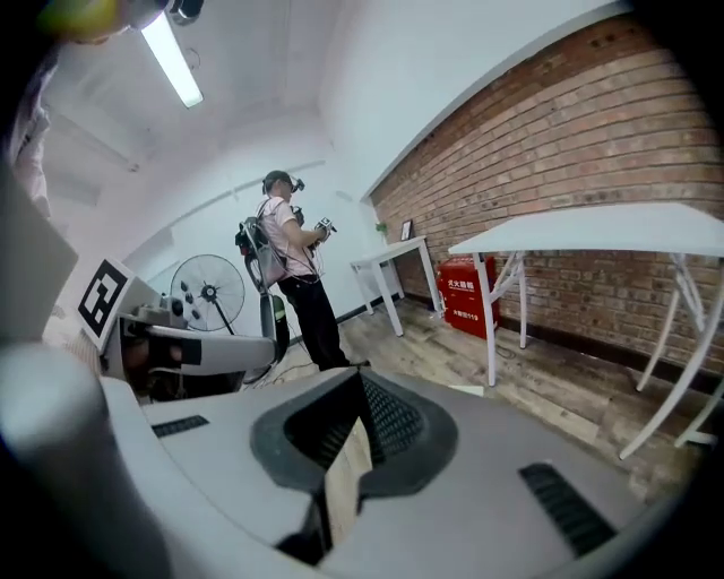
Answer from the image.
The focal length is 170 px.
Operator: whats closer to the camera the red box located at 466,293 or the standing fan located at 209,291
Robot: red box
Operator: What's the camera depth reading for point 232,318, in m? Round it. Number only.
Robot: 1.6
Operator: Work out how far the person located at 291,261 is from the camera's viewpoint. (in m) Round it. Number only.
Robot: 0.9
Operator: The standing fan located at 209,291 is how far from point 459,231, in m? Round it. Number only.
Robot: 2.3
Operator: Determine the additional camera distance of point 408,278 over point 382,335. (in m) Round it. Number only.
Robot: 0.4
